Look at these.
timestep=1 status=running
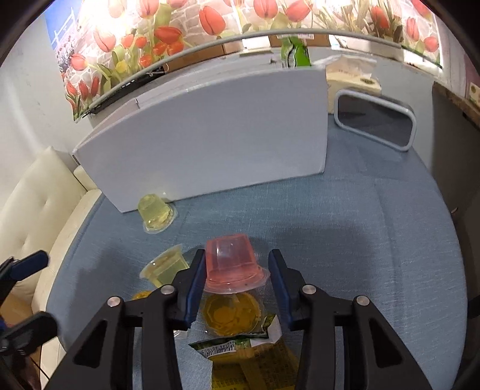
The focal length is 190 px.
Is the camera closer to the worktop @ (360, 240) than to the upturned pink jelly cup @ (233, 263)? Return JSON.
{"value": false}
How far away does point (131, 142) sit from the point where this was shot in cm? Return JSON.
{"value_cm": 15.2}
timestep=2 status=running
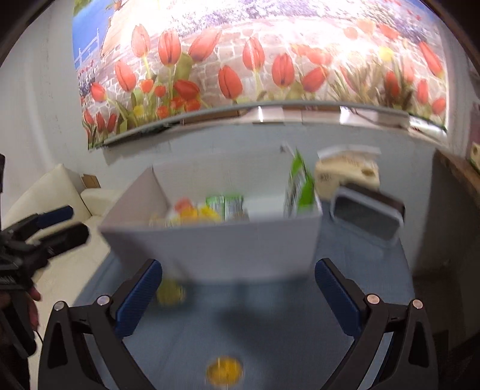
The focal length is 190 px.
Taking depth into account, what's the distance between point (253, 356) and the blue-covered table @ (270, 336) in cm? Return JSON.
{"value_cm": 3.2}
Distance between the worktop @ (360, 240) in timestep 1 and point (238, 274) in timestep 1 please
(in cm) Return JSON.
{"value_cm": 11.1}
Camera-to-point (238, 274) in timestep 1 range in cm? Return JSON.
{"value_cm": 10.4}
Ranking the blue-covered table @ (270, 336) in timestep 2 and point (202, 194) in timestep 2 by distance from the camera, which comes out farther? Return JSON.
{"value": "point (202, 194) in timestep 2"}
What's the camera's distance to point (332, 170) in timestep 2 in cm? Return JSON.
{"value_cm": 30.8}
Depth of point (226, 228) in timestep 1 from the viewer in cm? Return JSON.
{"value_cm": 17.8}
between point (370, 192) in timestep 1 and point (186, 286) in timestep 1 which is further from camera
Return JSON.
{"value": "point (370, 192) in timestep 1"}
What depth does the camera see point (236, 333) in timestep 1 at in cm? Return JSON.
{"value_cm": 10.3}
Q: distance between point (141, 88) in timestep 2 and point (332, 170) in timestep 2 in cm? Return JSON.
{"value_cm": 60.0}
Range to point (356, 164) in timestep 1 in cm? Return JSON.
{"value_cm": 18.9}
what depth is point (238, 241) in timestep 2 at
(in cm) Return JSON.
{"value_cm": 19.0}
